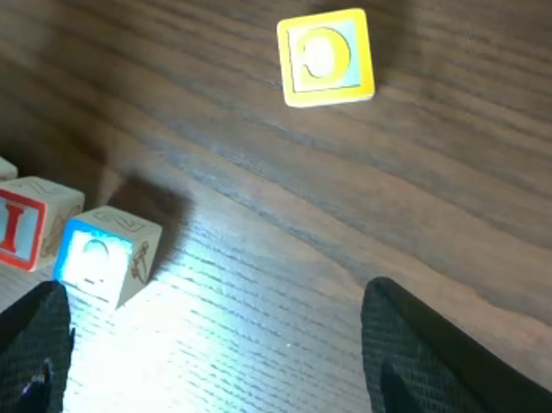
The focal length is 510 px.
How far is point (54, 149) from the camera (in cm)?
23.6
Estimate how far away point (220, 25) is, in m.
0.212
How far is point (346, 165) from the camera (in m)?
0.199
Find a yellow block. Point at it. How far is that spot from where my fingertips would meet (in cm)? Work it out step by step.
Where the fingertips would meet: at (208, 319), depth ≈ 9.5 cm
Yellow block: at (323, 57), depth ≈ 17.1 cm
Ahead = object depth − fingertip depth = 17.1 − 9.5 = 7.6 cm
Right of the fingertips ≈ 3.8 cm
Down from the fingertips ≈ -6.0 cm
Total distance = √(ahead² + right² + down²) = √(7.6² + 3.8² + (-6.0)²) = 10.4 cm
